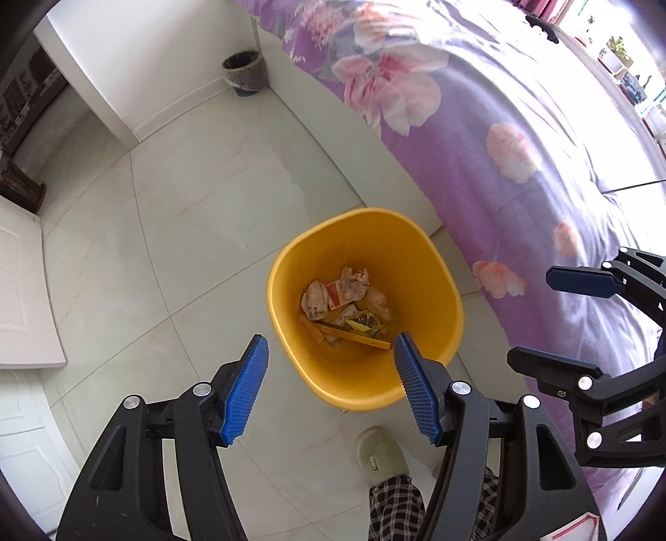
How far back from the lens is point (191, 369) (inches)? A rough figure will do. 24
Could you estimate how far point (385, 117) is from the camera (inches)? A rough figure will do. 12
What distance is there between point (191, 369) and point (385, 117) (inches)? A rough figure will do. 29
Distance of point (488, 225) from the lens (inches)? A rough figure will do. 10
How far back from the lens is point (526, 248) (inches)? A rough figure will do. 9
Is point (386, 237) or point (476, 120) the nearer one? point (476, 120)
